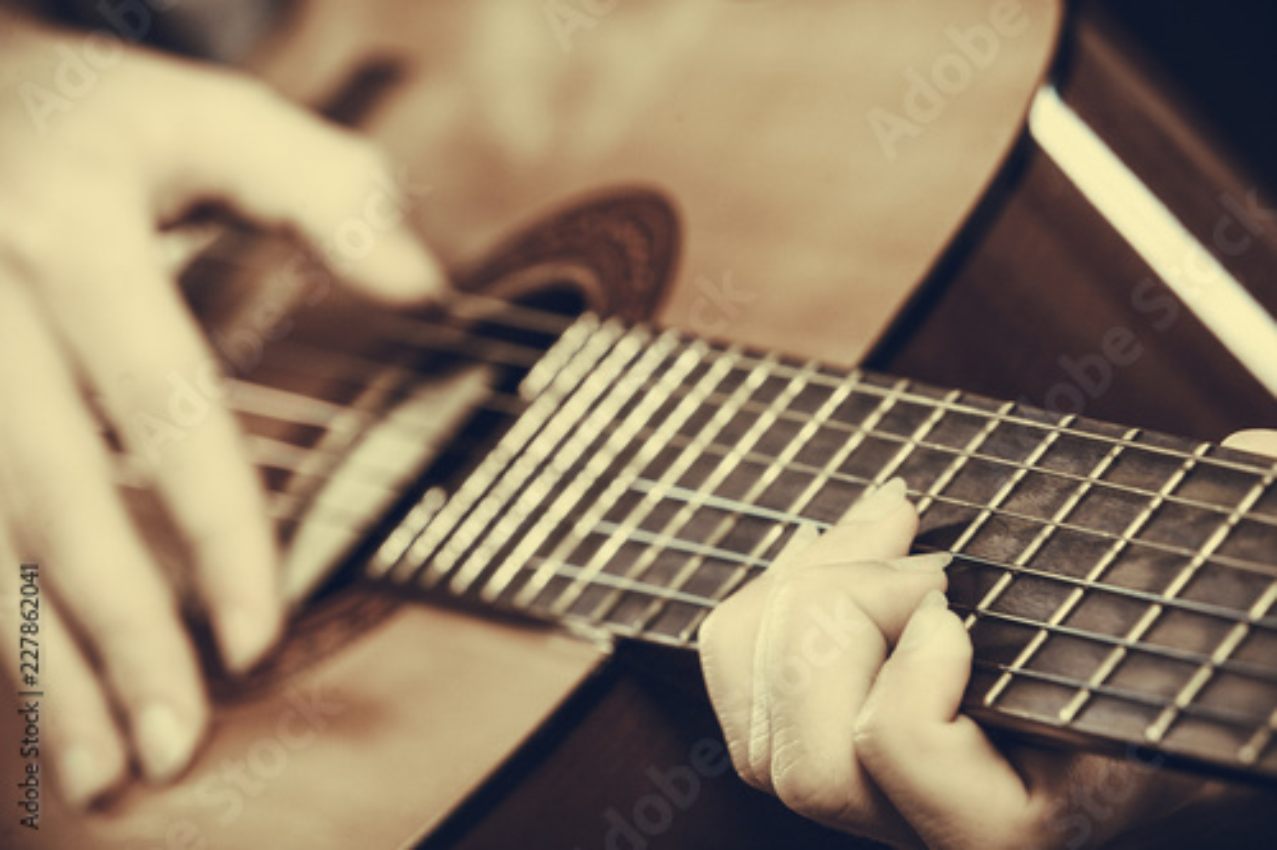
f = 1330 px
1. How much does the fret wire at (1038, 547) measure along its longest side? Answer in mm.
Around 50 mm long.
2. What's the distance from my viewpoint to the fret wire at (1038, 547)? Answer in mm.
I'd say 214 mm.
